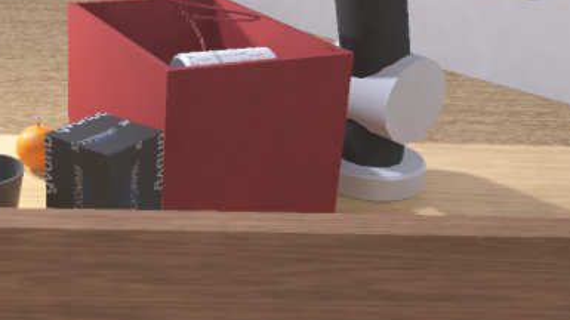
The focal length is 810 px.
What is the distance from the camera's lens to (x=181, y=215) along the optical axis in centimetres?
38.1

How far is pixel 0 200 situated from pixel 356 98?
0.435m

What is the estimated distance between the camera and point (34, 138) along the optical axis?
0.984m

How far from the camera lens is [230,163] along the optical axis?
2.573ft

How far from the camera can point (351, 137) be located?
1.028 m

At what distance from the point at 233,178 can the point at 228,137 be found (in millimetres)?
45

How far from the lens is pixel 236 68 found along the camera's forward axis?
74.7cm

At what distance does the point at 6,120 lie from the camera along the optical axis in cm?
279.3

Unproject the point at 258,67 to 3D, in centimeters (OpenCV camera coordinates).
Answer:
(-2.5, -8.6, 76.0)

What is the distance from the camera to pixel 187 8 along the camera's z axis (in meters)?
1.021

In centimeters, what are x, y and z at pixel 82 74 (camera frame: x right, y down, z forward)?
(-23.7, -10.0, 92.6)

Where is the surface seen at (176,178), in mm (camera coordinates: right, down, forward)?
(-101, 18, 758)

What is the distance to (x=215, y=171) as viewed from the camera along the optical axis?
778 mm

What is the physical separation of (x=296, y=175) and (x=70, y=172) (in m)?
0.274

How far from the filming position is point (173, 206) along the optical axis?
2.521 feet
